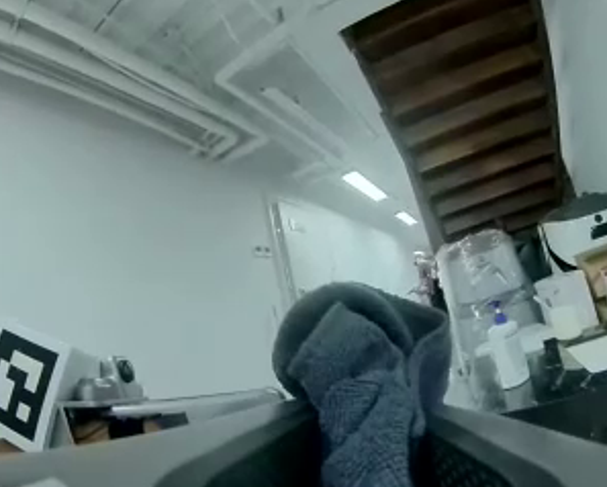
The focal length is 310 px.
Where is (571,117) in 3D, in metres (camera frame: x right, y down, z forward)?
(1.975, -0.993, 1.691)

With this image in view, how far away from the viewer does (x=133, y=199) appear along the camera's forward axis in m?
1.856

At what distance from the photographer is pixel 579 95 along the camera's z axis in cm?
144.5

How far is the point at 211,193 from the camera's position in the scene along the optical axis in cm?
239.7

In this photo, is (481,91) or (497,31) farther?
(481,91)

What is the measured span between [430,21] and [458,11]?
0.194m

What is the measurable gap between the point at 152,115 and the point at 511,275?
8.447 ft

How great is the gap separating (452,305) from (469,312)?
11.8cm

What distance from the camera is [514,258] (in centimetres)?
165.2

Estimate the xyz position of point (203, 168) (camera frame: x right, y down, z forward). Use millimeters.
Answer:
(-784, -571, 2395)

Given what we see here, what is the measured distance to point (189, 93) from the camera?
1831 millimetres

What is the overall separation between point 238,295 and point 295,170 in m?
1.526

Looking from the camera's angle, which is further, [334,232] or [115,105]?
[334,232]

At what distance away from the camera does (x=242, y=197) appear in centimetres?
266.9

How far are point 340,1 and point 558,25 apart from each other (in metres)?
1.466

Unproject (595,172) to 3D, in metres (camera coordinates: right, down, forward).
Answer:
(2.082, -0.539, 1.587)

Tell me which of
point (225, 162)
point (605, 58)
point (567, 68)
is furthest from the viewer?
point (225, 162)

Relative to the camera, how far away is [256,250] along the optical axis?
8.560 feet

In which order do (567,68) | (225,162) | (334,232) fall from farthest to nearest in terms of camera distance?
(334,232) → (225,162) → (567,68)

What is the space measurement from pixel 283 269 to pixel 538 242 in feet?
6.885

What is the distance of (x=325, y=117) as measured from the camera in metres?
2.744

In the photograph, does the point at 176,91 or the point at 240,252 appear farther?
the point at 240,252

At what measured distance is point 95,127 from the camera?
1.746 m
